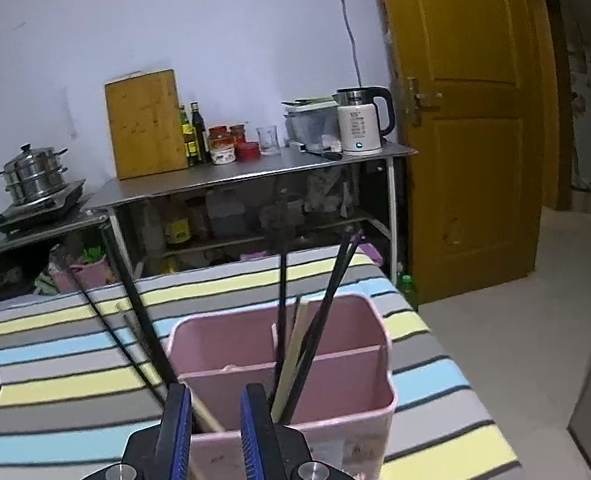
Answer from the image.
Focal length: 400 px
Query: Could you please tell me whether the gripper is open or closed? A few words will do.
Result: The gripper is open.
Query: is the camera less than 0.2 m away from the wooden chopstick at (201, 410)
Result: no
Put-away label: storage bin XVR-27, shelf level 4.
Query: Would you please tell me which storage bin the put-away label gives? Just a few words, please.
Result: Storage bin XVR-27
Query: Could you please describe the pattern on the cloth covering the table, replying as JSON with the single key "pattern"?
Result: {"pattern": "stripes"}
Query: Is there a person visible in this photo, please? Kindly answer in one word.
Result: No
